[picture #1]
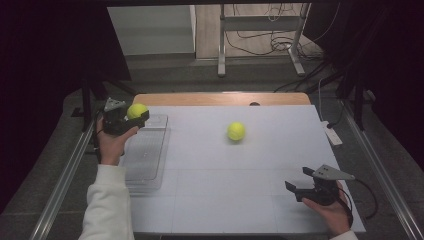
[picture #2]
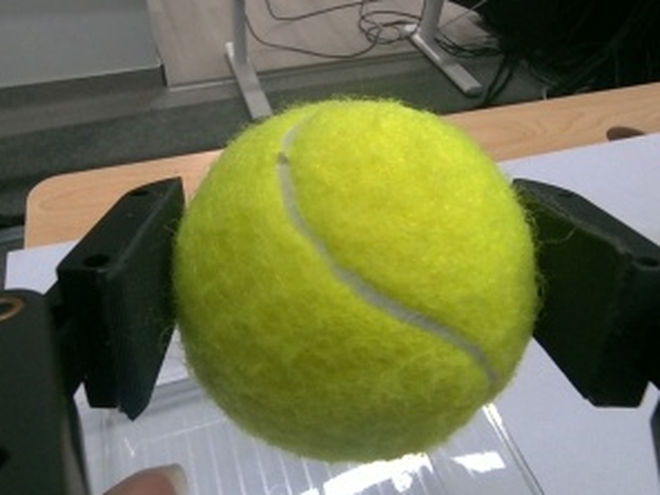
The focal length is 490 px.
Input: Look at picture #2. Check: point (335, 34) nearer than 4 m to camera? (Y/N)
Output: Y
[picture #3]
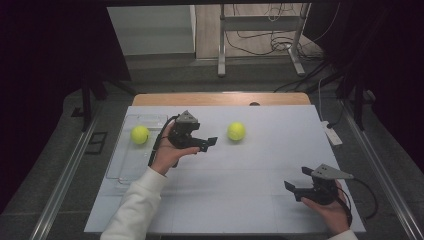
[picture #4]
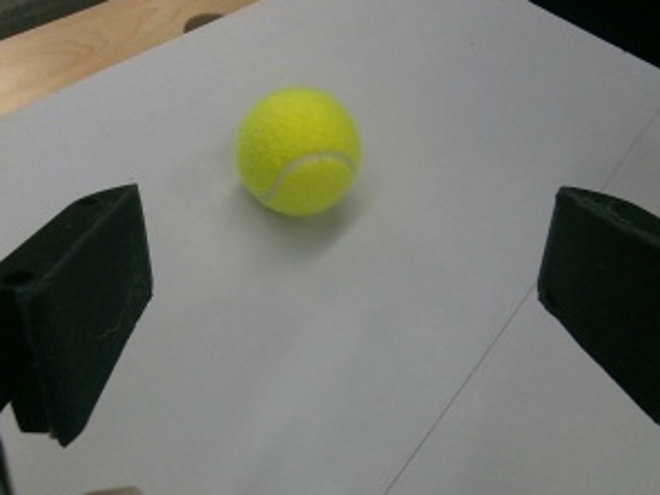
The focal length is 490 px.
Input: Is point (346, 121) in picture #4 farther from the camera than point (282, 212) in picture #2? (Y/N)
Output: Y
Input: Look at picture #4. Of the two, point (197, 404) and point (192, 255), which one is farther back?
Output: point (192, 255)
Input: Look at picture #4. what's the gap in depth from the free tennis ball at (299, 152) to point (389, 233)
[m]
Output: 0.05 m
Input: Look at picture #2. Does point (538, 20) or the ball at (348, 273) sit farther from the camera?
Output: point (538, 20)
